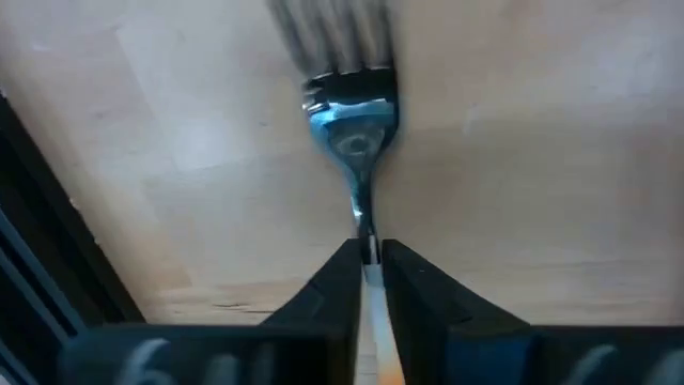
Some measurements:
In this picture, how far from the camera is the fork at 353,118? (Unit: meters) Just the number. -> 0.085
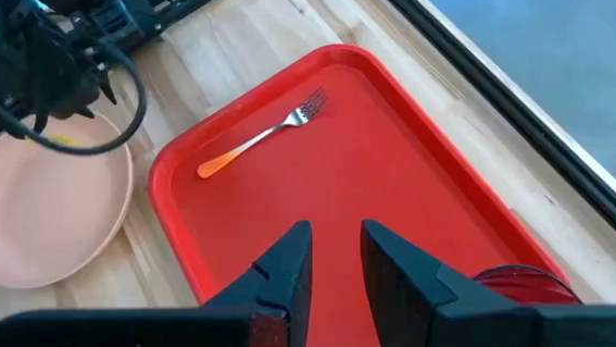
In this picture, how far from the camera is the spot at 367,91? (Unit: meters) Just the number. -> 0.484
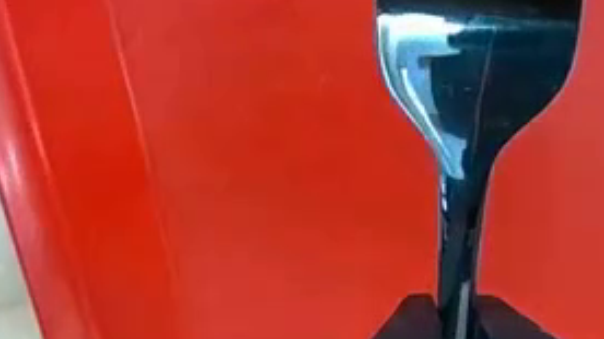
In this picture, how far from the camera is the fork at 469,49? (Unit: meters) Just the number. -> 0.092
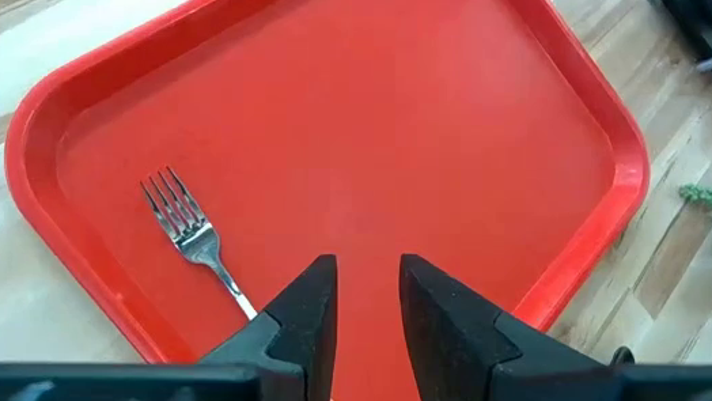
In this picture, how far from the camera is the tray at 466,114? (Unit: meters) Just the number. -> 0.388
